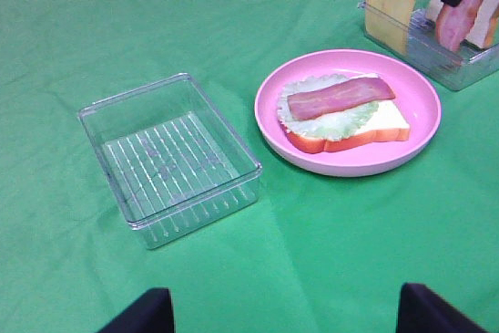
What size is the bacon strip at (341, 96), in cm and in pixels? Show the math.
Physical size ≈ 12.5 cm
Edges: (289, 109), (387, 85)
Size in the image = √((387 − 289)² + (109 − 85)²) = 101 px
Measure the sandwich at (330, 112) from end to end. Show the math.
Physical size ≈ 13.5 cm
Edges: (280, 121), (394, 102)
Size in the image = √((394 − 280)² + (121 − 102)²) = 116 px
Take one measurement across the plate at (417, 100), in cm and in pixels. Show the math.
Physical size ≈ 20.7 cm
Edges: (255, 113), (440, 113)
Size in the image = 440 − 255 = 185 px
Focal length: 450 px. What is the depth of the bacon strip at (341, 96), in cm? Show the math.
Depth = focal length × physical size ÷ size in the image = 450 × 12.5 ÷ 101 = 55.7 cm
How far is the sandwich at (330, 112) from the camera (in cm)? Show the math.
Depth = focal length × physical size ÷ size in the image = 450 × 13.5 ÷ 116 = 52.4 cm
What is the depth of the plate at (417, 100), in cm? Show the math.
Depth = focal length × physical size ÷ size in the image = 450 × 20.7 ÷ 185 = 50.4 cm
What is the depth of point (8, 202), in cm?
47.4
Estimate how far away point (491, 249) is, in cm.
41.8
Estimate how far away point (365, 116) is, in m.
0.505
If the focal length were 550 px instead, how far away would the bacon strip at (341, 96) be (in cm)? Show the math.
Depth = focal length × physical size ÷ size in the image = 550 × 12.5 ÷ 101 = 68.1 cm
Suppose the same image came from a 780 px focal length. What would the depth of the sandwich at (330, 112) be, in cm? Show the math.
Depth = focal length × physical size ÷ size in the image = 780 × 13.5 ÷ 116 = 90.8 cm
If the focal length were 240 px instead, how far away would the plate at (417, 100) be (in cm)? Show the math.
Depth = focal length × physical size ÷ size in the image = 240 × 20.7 ÷ 185 = 26.9 cm
